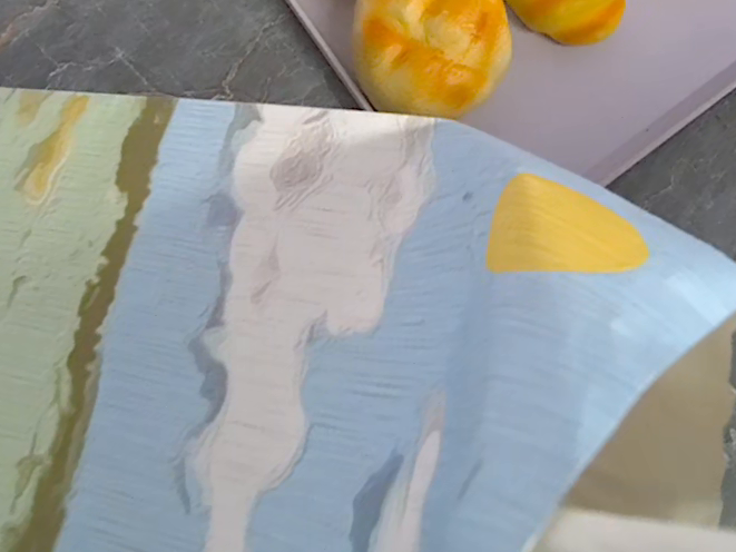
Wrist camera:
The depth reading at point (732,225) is 36.6 centimeters.
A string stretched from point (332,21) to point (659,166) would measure 17.9 centimeters.
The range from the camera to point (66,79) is 35.7 centimeters.
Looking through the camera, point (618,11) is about 36.0 centimeters away.
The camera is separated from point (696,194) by 36.9 centimeters.
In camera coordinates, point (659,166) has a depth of 37.1 centimeters.
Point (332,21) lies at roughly 36.8 centimeters from the camera.
